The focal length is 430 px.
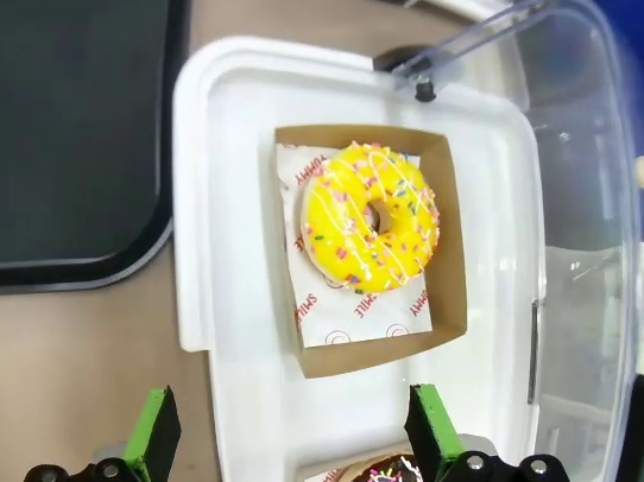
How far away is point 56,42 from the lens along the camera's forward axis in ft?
0.680

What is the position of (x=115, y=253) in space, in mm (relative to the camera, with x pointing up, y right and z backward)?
(-6, -115, -221)

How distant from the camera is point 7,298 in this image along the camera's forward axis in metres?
0.194

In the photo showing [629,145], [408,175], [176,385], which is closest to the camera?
[629,145]

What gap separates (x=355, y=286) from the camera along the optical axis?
0.831 ft

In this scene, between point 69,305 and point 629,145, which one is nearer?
point 629,145

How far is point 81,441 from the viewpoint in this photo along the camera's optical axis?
0.207 meters

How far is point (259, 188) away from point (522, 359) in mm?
278

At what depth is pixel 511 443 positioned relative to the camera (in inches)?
13.92

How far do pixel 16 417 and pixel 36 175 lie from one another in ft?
0.465

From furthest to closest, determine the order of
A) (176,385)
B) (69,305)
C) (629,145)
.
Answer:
1. (176,385)
2. (69,305)
3. (629,145)

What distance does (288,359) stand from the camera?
0.852 feet

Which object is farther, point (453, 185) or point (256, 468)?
point (453, 185)

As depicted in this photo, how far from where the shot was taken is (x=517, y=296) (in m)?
0.357

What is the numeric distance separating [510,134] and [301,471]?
32.7 cm

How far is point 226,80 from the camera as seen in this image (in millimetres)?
238

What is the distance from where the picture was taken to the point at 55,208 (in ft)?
0.682

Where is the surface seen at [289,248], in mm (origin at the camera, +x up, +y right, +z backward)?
(-4, -19, -253)

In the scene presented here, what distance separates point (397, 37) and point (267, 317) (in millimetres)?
240

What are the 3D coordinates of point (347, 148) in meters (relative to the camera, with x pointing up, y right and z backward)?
(0.056, 0.016, -0.258)

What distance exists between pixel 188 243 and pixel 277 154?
0.246ft

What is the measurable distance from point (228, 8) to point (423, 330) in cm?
26.0

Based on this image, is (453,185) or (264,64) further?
(453,185)
